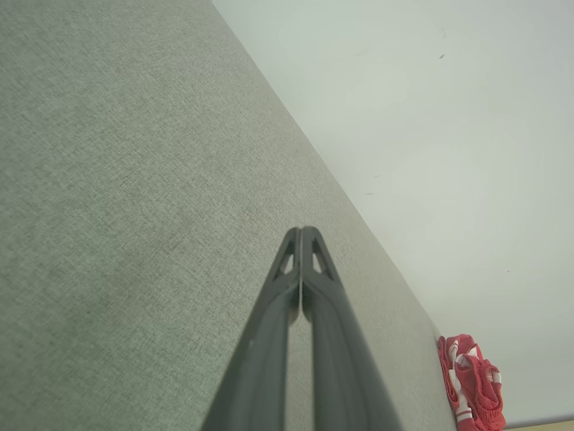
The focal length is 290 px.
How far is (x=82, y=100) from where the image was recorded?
18.2cm

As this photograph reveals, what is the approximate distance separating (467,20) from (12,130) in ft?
2.11

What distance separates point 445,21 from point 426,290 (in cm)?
64.6

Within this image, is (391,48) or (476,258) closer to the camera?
(391,48)

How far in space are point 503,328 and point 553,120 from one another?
635mm

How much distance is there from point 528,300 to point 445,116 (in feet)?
1.99

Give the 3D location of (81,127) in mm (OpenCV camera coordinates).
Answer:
(-125, -53, 177)

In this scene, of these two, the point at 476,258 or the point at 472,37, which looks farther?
the point at 476,258

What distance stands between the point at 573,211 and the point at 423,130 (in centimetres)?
41.2

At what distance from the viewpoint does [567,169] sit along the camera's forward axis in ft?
1.89

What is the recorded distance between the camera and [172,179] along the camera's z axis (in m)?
0.21

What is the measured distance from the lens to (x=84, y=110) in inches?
7.15

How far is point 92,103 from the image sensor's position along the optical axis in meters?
0.19

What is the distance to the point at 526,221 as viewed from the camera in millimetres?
650

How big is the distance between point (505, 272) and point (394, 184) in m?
0.41

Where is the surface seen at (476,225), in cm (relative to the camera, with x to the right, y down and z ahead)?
(46.2, 2.5, 67.7)

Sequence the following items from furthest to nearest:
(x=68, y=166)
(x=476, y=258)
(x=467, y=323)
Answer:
(x=467, y=323)
(x=476, y=258)
(x=68, y=166)

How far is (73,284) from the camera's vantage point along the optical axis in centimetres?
13.7

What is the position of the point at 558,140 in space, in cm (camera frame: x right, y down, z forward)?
(55.1, -15.3, 55.2)

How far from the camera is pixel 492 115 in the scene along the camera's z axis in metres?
0.55

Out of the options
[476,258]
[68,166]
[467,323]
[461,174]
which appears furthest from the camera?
[467,323]

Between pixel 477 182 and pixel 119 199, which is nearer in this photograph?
pixel 119 199

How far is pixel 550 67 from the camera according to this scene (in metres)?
0.49
